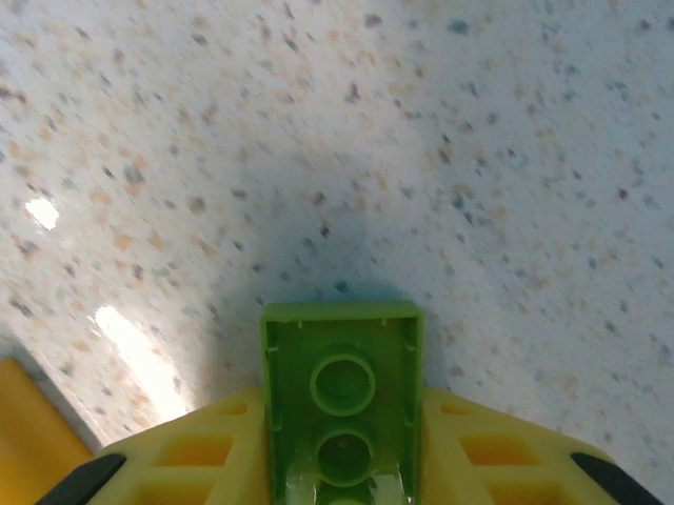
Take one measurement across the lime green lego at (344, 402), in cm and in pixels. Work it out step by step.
Actual size ≈ 3.0 cm
Opposite edges: (265, 402), (419, 402)
Apparent size = 419 - 265 = 154 px
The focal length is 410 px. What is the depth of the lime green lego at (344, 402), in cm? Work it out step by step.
Depth = focal length · actual size / apparent size = 410 · 3.0 / 154 = 8.0 cm
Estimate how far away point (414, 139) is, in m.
0.090
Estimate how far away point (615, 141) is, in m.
0.094
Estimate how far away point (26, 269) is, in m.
0.087
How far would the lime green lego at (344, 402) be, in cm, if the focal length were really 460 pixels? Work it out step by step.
Depth = focal length · actual size / apparent size = 460 · 3.0 / 154 = 9.0 cm
